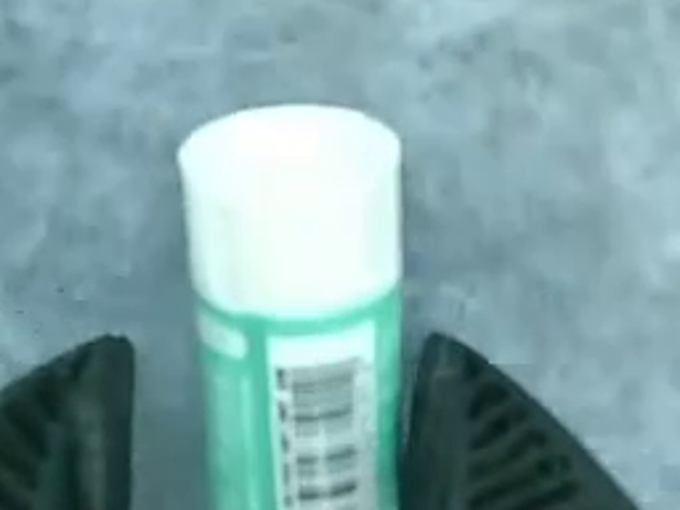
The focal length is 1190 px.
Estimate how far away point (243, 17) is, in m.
0.11
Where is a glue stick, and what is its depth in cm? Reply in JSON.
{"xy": [293, 245], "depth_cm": 9.8}
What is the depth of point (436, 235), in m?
0.12
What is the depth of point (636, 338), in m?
0.12
